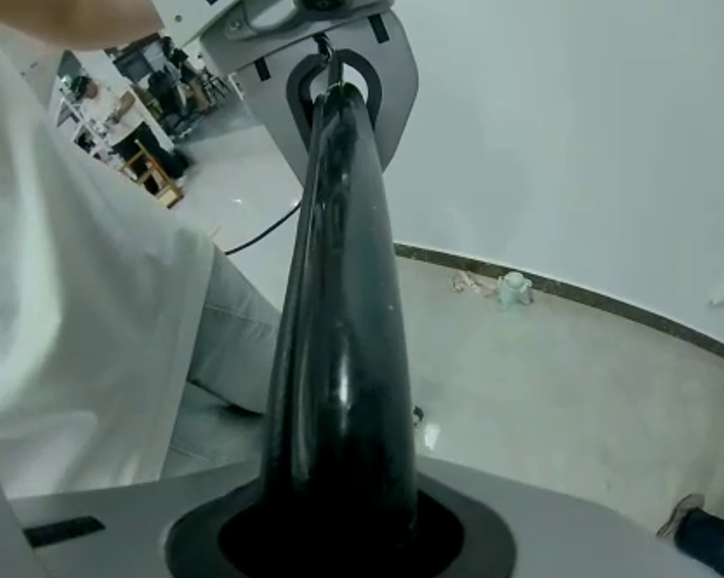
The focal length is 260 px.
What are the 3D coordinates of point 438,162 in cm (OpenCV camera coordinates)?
(24.2, -40.5, 79.4)

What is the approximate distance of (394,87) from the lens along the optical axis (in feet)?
0.418

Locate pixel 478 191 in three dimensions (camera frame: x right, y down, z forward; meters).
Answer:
(0.377, -0.321, 0.810)

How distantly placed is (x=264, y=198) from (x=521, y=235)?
174.9 centimetres

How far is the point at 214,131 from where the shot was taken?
8.868 feet

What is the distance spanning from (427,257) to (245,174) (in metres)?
2.004

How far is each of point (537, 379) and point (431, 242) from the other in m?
0.681

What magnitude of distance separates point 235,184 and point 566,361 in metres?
2.676

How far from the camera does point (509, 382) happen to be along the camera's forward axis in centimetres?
84.3

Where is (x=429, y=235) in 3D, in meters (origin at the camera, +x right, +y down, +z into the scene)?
(0.281, -0.226, 1.079)

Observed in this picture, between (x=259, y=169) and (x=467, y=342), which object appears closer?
(x=467, y=342)

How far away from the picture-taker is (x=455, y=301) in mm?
1074

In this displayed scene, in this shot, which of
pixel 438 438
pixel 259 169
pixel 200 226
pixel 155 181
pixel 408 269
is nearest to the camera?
pixel 438 438

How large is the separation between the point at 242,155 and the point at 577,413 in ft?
11.001

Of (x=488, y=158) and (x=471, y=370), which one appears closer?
(x=488, y=158)

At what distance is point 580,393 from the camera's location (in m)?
0.752

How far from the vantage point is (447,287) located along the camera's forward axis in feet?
3.677

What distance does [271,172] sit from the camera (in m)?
2.130

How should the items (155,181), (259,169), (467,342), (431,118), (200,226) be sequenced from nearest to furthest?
(431,118)
(467,342)
(200,226)
(259,169)
(155,181)

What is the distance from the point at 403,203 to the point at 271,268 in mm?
839

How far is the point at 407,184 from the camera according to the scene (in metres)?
0.926

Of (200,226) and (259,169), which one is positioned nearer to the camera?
(200,226)

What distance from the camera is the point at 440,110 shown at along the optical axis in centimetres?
65.4
